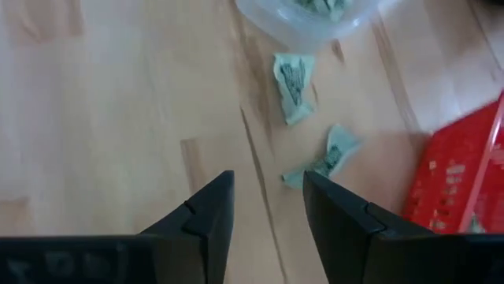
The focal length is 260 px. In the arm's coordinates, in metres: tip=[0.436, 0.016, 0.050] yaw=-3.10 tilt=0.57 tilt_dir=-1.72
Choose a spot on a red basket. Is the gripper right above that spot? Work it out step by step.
Red basket: at (457, 190)
Going straight down, the gripper lands at: (256, 187)
Offset right in the image ~ 0.106 m
Offset up in the image ~ -0.002 m
Image right, in the arm's axes = (cos(yaw), sin(yaw)) = (cos(-3.10), sin(-3.10)) = (-0.999, -0.042)
Image up, in the arm's axes = (-sin(yaw), cos(yaw)) = (0.042, -0.999)
Move = offset right * image right + offset up * image up = 0.106 * (-0.999, -0.042) + (-0.002) * (0.042, -0.999) = (-0.106, -0.002) m
Goal = tip + move = (0.436, 0.016) + (-0.106, -0.002) = (0.330, 0.014) m
Length of the move = sqrt((-0.106)**2 + (-0.002)**2) = 0.106 m
Lined up (within 0.02 m)? 0.106 >= 0.02, so no
